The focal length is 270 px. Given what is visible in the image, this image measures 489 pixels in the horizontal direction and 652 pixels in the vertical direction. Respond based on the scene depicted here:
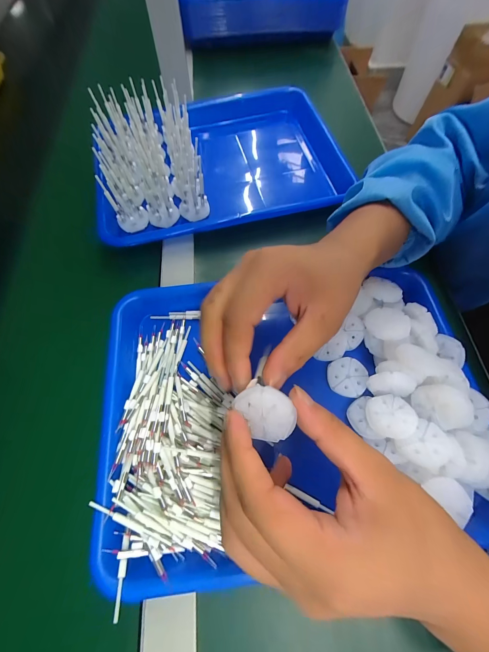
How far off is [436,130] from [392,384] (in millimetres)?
261

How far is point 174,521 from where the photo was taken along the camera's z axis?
199 mm

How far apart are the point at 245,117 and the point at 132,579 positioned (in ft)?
1.91

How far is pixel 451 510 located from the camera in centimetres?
20.0

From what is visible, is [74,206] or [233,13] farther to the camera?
[74,206]

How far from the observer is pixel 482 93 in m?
1.16

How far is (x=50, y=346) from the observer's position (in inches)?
28.35

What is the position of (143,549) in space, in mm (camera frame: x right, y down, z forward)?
(-74, 164, 196)

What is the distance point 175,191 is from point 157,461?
32.1cm

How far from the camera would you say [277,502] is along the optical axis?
0.13 metres

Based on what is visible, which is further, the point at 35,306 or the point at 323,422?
the point at 35,306

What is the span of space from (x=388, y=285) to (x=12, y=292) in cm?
80.8

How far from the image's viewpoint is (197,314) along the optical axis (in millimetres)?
292

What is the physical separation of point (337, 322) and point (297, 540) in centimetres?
12.5

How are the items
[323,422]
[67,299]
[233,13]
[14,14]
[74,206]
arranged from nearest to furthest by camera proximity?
[323,422] → [233,13] → [74,206] → [67,299] → [14,14]

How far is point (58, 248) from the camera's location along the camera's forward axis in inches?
26.21

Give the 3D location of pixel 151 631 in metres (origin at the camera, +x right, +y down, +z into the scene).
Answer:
(-0.076, 0.250, 0.218)

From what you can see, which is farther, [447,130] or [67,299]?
[67,299]

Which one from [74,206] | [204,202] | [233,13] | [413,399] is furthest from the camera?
[74,206]

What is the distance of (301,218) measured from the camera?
35.2 cm

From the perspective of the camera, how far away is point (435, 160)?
0.26 metres

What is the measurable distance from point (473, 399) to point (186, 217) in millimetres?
355

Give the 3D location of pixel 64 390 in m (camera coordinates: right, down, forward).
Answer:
(-0.508, 0.182, 0.746)
